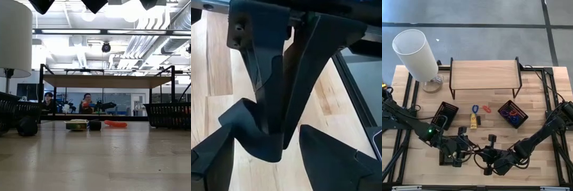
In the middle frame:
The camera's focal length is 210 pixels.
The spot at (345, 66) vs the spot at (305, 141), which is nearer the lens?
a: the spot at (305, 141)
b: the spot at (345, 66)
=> a
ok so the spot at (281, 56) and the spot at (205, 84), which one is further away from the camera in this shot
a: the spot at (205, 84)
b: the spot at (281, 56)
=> a
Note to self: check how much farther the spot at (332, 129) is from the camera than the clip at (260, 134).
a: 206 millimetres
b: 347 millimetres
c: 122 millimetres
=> a
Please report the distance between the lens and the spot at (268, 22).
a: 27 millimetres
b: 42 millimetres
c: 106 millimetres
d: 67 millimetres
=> c
